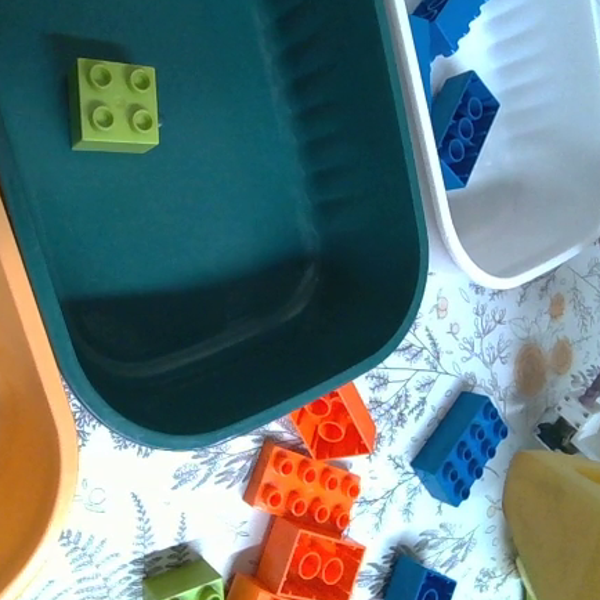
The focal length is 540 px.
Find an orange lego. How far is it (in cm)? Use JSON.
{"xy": [338, 429], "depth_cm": 26.9}
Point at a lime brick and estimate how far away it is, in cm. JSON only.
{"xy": [112, 94], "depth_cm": 21.1}
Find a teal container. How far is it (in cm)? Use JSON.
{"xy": [223, 273], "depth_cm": 25.7}
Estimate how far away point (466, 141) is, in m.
0.311
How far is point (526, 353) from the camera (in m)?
0.383
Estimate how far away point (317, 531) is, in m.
0.269
